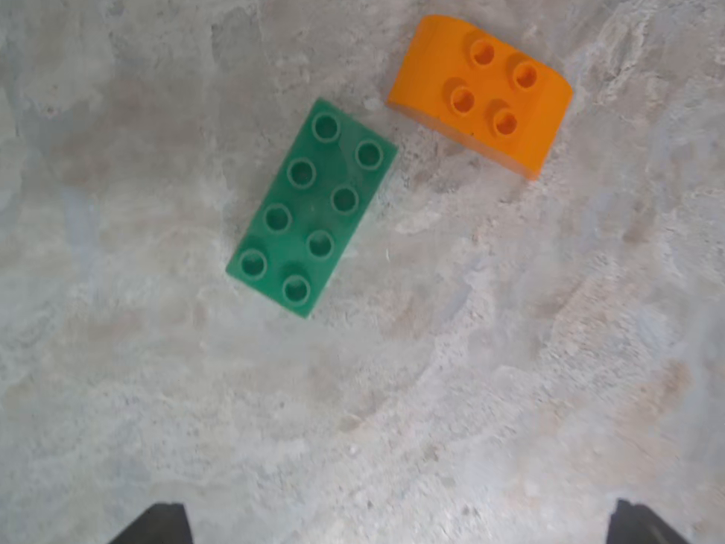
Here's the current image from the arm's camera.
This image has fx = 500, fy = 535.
- Do you know how wide the dark green brick seen at (340, 156) is?
- 3 centimetres
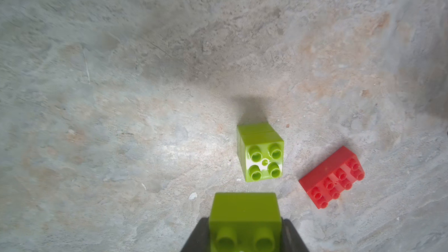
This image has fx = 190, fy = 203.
- Do you know how wide the long red studded plastic brick seen at (332, 177) is?
- 4 centimetres
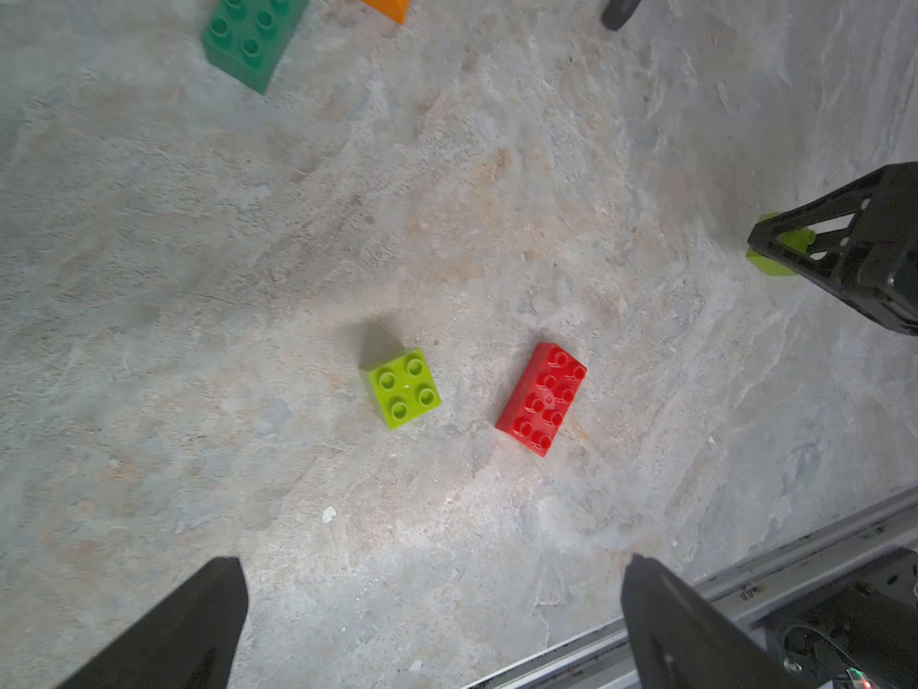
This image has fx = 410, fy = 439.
- Do you know how wide the lime-green brick seen at (401, 386) is?
- 3 centimetres
